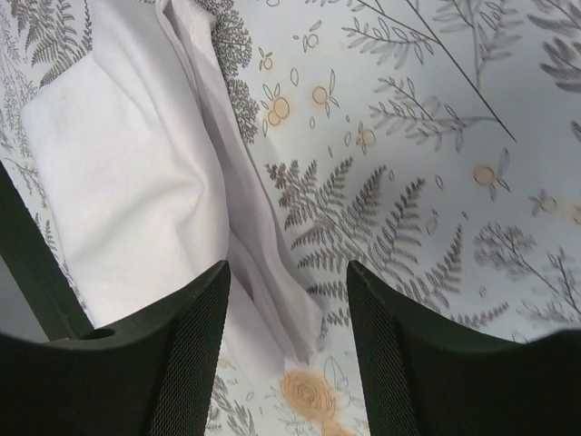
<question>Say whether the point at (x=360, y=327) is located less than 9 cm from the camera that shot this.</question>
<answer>No</answer>
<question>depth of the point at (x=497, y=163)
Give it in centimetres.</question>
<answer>15.4 cm</answer>
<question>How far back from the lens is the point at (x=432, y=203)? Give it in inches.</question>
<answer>6.8 in</answer>
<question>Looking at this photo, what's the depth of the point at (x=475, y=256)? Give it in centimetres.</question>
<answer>17.0 cm</answer>
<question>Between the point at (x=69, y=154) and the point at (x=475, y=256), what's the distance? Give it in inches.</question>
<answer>10.7 in</answer>
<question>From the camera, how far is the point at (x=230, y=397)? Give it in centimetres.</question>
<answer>29.9 cm</answer>
